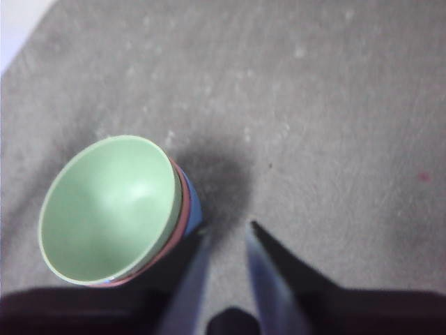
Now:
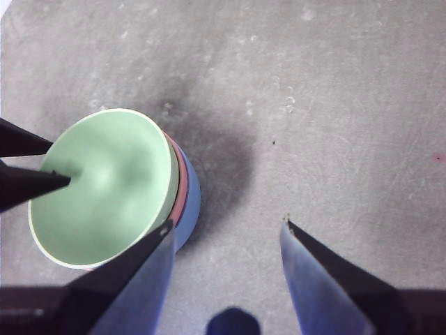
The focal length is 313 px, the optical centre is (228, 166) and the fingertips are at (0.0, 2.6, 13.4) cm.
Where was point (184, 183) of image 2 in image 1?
[186, 204]
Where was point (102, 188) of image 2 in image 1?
[107, 210]
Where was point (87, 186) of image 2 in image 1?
[93, 209]
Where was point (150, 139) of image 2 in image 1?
[155, 164]
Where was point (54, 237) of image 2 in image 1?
[61, 255]
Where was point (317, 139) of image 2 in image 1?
[311, 162]
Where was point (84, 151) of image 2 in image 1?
[91, 176]
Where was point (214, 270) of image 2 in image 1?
[214, 288]
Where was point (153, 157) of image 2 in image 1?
[158, 180]
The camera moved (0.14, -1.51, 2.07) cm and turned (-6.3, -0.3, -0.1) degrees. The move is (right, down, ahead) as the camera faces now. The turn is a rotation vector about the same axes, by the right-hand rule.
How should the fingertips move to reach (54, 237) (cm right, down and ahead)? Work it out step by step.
In image 1: (61, 255)
Lens distortion: small
Corrected for the turn = (61, 255) rotated by (6.3, 0.3, 0.1) degrees = (67, 218)
Parallax in y = 218 - 237 = -19 px
Pixels from centre = 218 - 166 = 52 px
Depth = (focal length * move down - pixels from centre * move ahead) / parallax = (313 * (-1.51) - 52 * 2.07) / (-19) = (-472.63 - 107.64) / (-19) = -580.27 / (-19) = 30.5 cm
Right of the camera = (x - centre x) * depth / focal length = (54 - 228) * 30.5 / 313 = -17.0 cm
Down from the camera = (y - centre y) * depth / focal length = (237 - 166) * 30.5 / 313 = 6.9 cm
Offset = (right, down, depth) - fingertips = (-17.0, 6.9, 30.5) - (0.0, 2.6, 13.4) = (-17.0, 4.3, 17.1) cm
Would the fingertips close on that exact spot? no
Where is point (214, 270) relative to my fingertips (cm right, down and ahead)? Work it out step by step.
In image 1: (214, 288)
Lens distortion: small
Corrected for the turn = (214, 288) rotated by (6.3, 0.3, 0.1) degrees = (216, 250)
Parallax in y = 250 - 270 = -20 px
Pixels from centre = 250 - 166 = 84 px
Depth = (focal length * move down - pixels from centre * move ahead) / parallax = (313 * (-1.51) - 84 * 2.07) / (-20) = (-472.63 - 173.88) / (-20) = -646.51 / (-20) = 32.3 cm
Right of the camera = (x - centre x) * depth / focal length = (214 - 228) * 32.3 / 313 = -1.4 cm
Down from the camera = (y - centre y) * depth / focal length = (270 - 166) * 32.3 / 313 = 10.7 cm
Offset = (right, down, depth) - fingertips = (-1.4, 10.7, 32.3) - (0.0, 2.6, 13.4) = (-1.4, 8.1, 18.9) cm
Would the fingertips close on that exact spot? no
